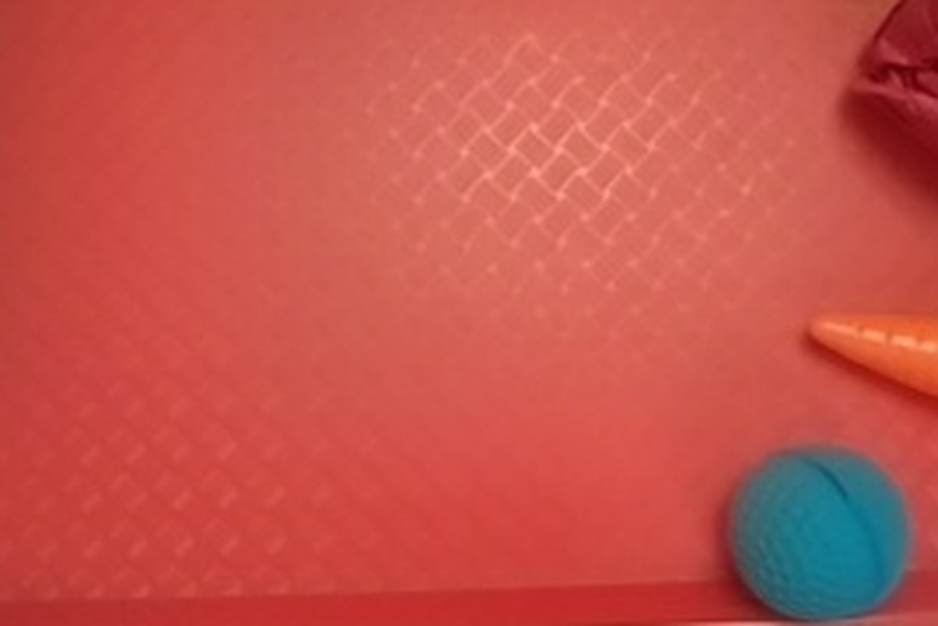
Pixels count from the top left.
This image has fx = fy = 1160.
the ball at [820, 536] breadth - 40 millimeters
estimated 3D distance, the tray at [274, 176] to the ball at [820, 536] - 155 millimeters
